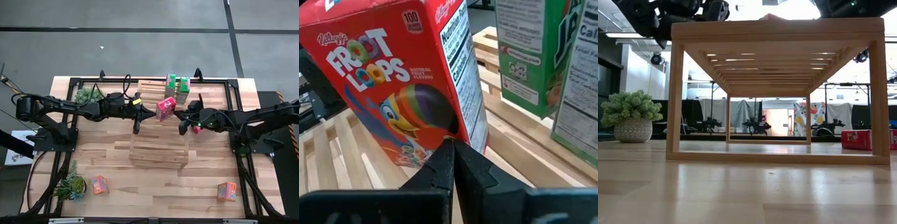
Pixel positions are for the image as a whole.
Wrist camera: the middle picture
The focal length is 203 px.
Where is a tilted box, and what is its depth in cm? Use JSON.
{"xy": [400, 87], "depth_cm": 9.5}
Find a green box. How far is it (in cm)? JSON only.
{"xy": [581, 74], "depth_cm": 9.8}
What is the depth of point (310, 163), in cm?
20.9
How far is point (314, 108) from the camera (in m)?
0.573
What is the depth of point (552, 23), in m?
0.111
